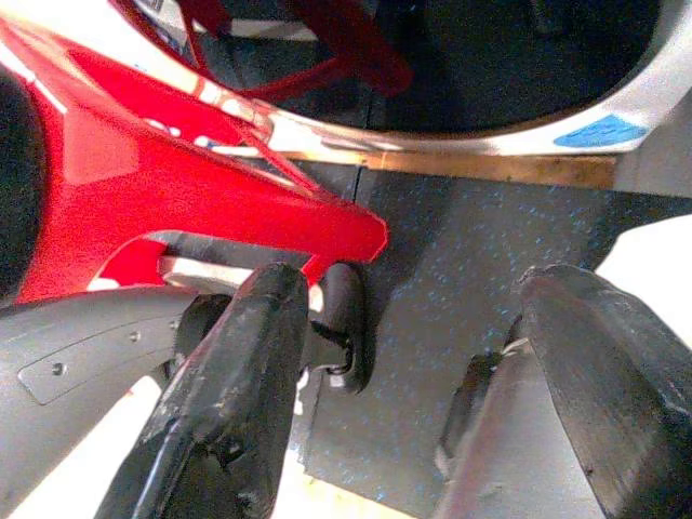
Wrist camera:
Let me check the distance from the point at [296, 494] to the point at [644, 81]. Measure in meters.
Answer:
0.70
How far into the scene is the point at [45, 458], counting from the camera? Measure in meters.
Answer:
0.22
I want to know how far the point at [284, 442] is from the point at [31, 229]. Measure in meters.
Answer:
0.28
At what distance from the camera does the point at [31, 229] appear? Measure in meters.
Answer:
0.28
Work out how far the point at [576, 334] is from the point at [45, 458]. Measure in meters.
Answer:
0.25
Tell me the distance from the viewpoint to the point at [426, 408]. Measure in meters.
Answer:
0.61
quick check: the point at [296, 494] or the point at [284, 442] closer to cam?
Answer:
point at [284, 442]
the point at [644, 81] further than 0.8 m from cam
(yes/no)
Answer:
No
